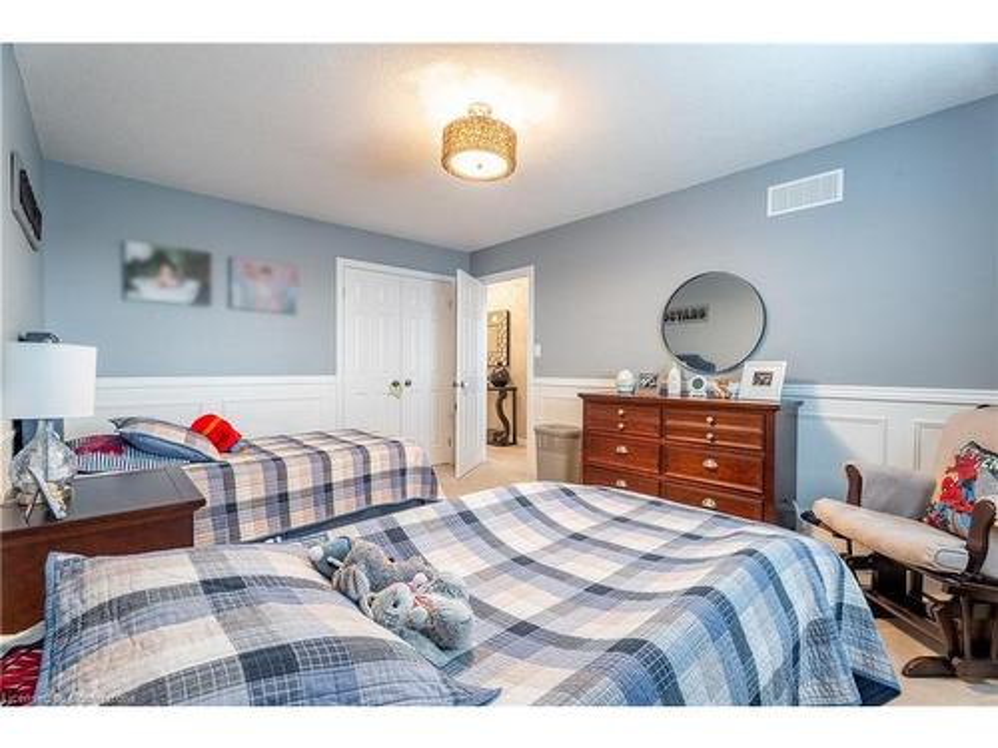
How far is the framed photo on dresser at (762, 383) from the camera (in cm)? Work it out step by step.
Endpoints: (740, 380), (784, 380)
Real size: about 28.0 cm
Size in the image = 784 - 740 = 44 px
Focal length: about 460 px
Distance = focal length * real size / size in the image = 460 * 28.0 / 44 = 292.7 cm
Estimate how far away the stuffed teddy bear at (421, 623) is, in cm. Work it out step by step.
Endpoints: (372, 592), (461, 654)
Real size: about 20.1 cm
Size in the image = sqrt((461 - 372)^2 + (654 - 592)^2) = 108 px
Distance = focal length * real size / size in the image = 460 * 20.1 / 108 = 85.6 cm
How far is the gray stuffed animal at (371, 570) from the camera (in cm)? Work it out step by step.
Endpoints: (309, 547), (428, 584)
Real size: about 26.7 cm
Size in the image = sqrt((428 - 309)^2 + (584 - 547)^2) = 125 px
Distance = focal length * real size / size in the image = 460 * 26.7 / 125 = 98.3 cm
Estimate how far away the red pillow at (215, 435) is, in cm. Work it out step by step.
Endpoints: (198, 416), (236, 447)
Real size: about 29.4 cm
Size in the image = sqrt((236 - 198)^2 + (447 - 416)^2) = 49 px
Distance = focal length * real size / size in the image = 460 * 29.4 / 49 = 276.0 cm
